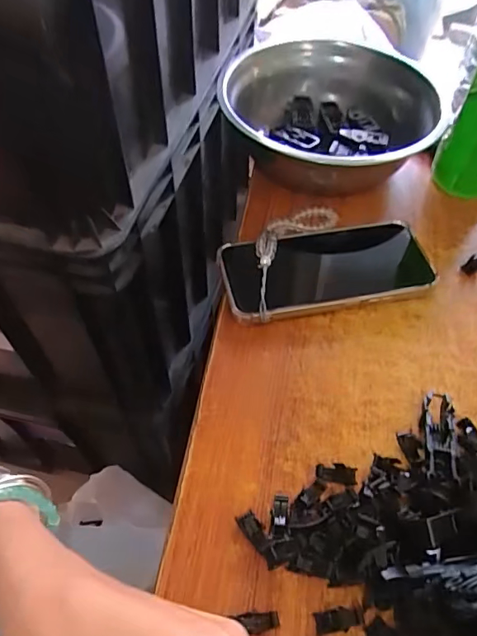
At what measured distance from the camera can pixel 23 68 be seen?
374 mm

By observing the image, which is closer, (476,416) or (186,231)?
(476,416)

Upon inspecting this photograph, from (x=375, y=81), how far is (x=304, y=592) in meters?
0.49

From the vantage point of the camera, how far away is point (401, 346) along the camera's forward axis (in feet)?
1.16

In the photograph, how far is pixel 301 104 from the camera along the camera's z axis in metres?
0.54

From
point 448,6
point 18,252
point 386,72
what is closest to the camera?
point 18,252

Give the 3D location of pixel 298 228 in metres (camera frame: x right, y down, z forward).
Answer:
(0.053, -0.070, 0.429)

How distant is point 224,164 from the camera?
70.7cm

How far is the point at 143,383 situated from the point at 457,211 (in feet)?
1.35

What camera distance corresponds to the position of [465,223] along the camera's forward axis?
452mm

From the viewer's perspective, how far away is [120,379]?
619 mm

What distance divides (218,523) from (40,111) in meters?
0.34

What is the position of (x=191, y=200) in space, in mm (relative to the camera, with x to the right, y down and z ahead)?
(-70, -168, 778)

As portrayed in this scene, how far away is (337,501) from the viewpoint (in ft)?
0.87

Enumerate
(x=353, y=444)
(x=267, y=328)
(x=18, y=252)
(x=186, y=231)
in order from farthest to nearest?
(x=186, y=231), (x=18, y=252), (x=267, y=328), (x=353, y=444)

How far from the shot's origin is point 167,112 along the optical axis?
0.53 metres

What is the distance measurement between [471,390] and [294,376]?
0.13 m

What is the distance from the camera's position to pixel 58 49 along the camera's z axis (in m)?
0.35

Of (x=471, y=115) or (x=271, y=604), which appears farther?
(x=471, y=115)

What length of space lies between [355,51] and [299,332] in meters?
0.32

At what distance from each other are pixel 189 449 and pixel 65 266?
0.21 meters

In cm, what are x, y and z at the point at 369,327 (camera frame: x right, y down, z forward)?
(10.2, 1.2, 36.7)

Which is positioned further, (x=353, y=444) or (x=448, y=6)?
(x=448, y=6)
